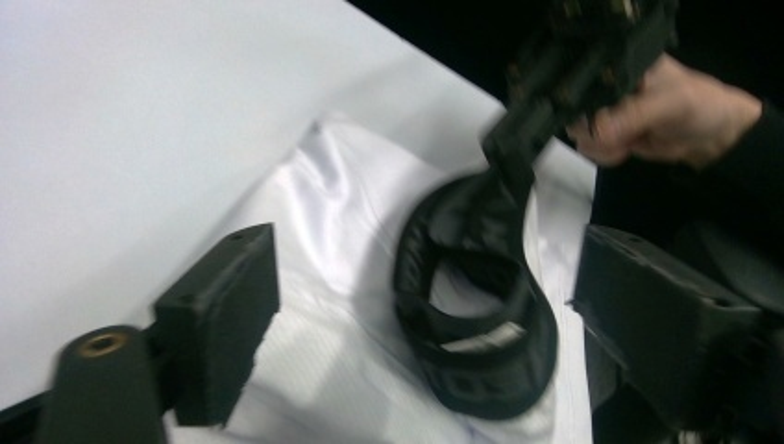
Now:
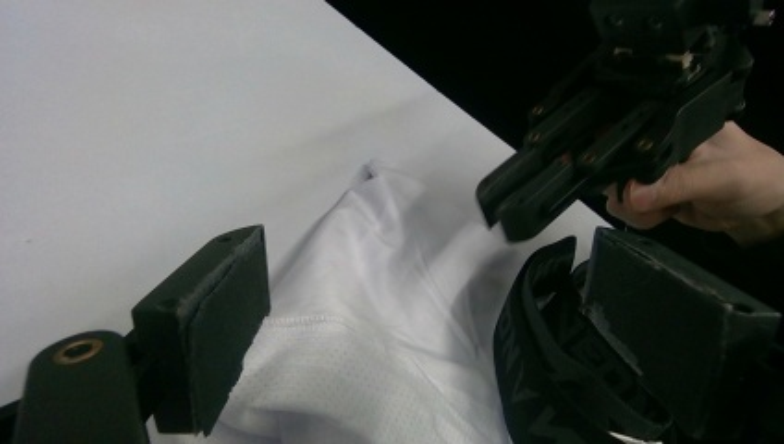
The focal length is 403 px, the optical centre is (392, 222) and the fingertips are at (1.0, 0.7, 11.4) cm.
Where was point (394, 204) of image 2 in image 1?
[339, 155]
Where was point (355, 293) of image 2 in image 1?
[293, 248]
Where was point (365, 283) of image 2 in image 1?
[303, 237]
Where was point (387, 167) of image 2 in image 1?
[336, 118]
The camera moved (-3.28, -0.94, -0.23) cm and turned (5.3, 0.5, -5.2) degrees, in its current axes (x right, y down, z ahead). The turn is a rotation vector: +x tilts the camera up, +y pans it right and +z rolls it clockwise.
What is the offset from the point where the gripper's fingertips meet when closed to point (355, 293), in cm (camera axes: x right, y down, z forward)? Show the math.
In image 1: (293, 248)
Lens distortion: small
Corrected for the turn = (293, 248) rotated by (-5.3, -0.5, 5.2) degrees = (285, 276)
Disparity in x = 285 − 355 = -70 px
Pixels from centre = 285 − 392 = -107 px
Depth = (focal length × move right − pixels from centre × move ahead) / disparity = (403 × (-3.28) − (-107) × (-0.23)) / (-70) = (-1321.84 − 24.61) / (-70) = -1346.45 / (-70) = 19.2 cm
Right of the camera = (x − centre x) × depth / focal length = (355 − 392) × 19.2 / 403 = -1.8 cm
Down from the camera = (y − centre y) × depth / focal length = (293 − 222) × 19.2 / 403 = 3.4 cm
Offset = (right, down, depth) − fingertips = (-1.8, 3.4, 19.2) − (1.0, 0.7, 11.4) = (-2.8, 2.7, 7.8) cm
Between the fingers? no
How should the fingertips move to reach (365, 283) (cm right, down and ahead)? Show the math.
In image 1: (303, 237)
Lens distortion: small
Corrected for the turn = (303, 237) rotated by (-5.3, -0.5, 5.2) degrees = (296, 266)
Disparity in x = 296 − 365 = -69 px
Pixels from centre = 296 − 392 = -96 px
Depth = (focal length × move right − pixels from centre × move ahead) / disparity = (403 × (-3.28) − (-96) × (-0.23)) / (-69) = (-1321.84 − 22.08) / (-69) = -1343.92 / (-69) = 19.5 cm
Right of the camera = (x − centre x) × depth / focal length = (365 − 392) × 19.5 / 403 = -1.3 cm
Down from the camera = (y − centre y) × depth / focal length = (283 − 222) × 19.5 / 403 = 3.0 cm
Offset = (right, down, depth) − fingertips = (-1.3, 3.0, 19.5) − (1.0, 0.7, 11.4) = (-2.3, 2.3, 8.1) cm
Between the fingers? no
